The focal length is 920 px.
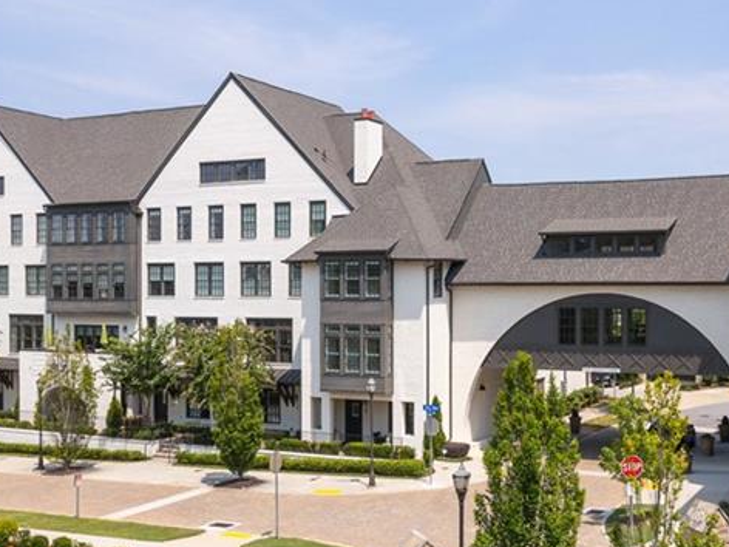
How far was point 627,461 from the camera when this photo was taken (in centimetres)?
1501

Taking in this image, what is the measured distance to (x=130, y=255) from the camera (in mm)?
51894

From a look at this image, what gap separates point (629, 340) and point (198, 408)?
22054mm

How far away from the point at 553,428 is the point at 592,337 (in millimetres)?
22810

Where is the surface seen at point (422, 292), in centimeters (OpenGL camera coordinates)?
(266, -88, -4131)

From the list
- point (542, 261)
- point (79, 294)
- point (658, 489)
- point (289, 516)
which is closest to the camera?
point (658, 489)

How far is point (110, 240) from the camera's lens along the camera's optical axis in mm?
52795

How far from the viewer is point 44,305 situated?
55.7m

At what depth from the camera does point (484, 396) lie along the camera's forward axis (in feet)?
147

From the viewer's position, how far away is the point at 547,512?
55.6ft

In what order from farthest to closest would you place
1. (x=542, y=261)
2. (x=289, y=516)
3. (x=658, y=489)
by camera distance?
1. (x=542, y=261)
2. (x=289, y=516)
3. (x=658, y=489)

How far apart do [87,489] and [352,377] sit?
12.0 m

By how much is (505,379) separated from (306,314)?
2719 cm

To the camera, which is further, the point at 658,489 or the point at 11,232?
the point at 11,232

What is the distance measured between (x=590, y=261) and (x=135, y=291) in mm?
25574

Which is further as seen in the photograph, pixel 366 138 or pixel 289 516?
pixel 366 138

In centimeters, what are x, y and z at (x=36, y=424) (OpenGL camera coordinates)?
(-1647, -770, -4888)

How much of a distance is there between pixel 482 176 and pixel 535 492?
31.1m

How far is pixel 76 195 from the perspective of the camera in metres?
54.9

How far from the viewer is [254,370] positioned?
42332 mm

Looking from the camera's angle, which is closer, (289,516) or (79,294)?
(289,516)

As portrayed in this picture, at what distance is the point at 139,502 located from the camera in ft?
118

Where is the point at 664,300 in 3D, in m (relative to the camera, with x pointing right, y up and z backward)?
(12.37, -1.11, -36.75)
